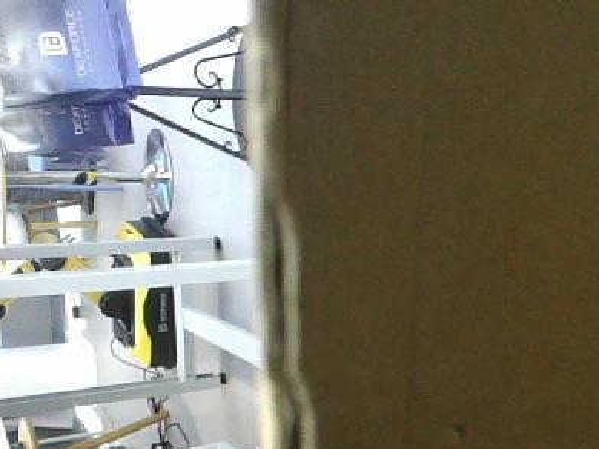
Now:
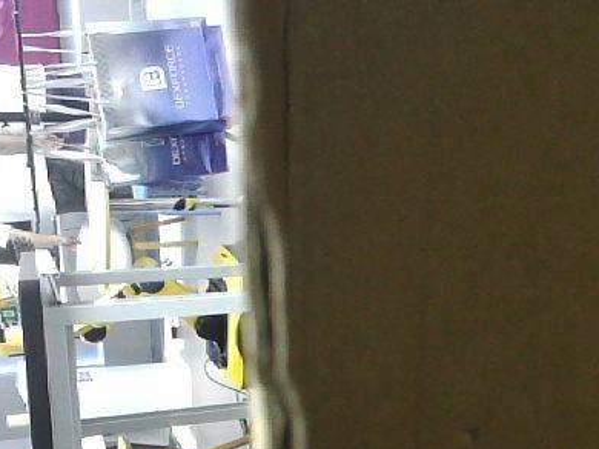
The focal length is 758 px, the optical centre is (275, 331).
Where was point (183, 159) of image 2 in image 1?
[86, 129]
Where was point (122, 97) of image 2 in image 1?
[19, 62]
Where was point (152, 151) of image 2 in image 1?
[52, 120]
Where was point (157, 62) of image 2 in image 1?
[56, 27]
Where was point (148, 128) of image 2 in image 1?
[47, 95]
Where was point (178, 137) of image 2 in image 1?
[80, 106]
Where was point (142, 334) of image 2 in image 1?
[41, 313]
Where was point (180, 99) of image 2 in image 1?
[82, 66]
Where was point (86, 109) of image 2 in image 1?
out of view
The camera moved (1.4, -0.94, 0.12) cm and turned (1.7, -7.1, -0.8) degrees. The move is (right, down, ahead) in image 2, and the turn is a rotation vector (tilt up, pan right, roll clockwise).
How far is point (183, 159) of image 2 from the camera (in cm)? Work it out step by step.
Match in image 1: (86, 129)
Lens distortion: small
Without the rotation = (86, 129) rotated by (-1.7, 7.1, 0.8) degrees = (187, 155)
Parallax in x = 187 - 183 = 4 px, too small to triangulate
Depth ≈ 219.3 cm
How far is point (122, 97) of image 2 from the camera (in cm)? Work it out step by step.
Match in image 1: (19, 62)
Lens distortion: small
Without the rotation = (19, 62) rotated by (-1.7, 7.1, 0.8) degrees = (125, 93)
Parallax in y = 93 - 97 = -4 px, too small to triangulate
Depth ≈ 206.1 cm
